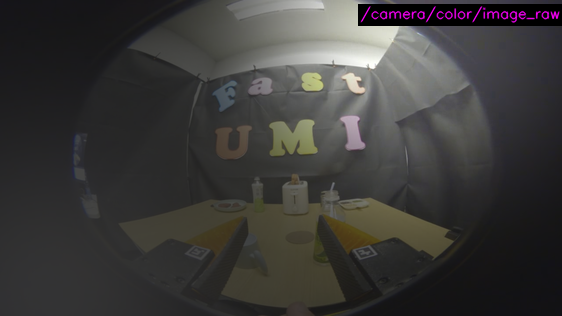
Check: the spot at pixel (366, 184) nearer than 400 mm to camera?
No
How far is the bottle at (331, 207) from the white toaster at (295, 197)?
408 mm
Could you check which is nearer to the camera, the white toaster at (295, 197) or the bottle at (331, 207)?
The bottle
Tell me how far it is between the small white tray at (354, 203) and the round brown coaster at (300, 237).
415 mm
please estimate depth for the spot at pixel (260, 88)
1069 mm
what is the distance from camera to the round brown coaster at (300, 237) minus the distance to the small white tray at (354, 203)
-262 mm
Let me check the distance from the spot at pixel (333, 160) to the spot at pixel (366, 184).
313 mm
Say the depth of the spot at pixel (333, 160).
915 mm
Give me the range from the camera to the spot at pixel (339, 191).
887 mm
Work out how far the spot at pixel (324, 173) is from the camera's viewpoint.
914 mm
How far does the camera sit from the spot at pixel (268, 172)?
966 mm
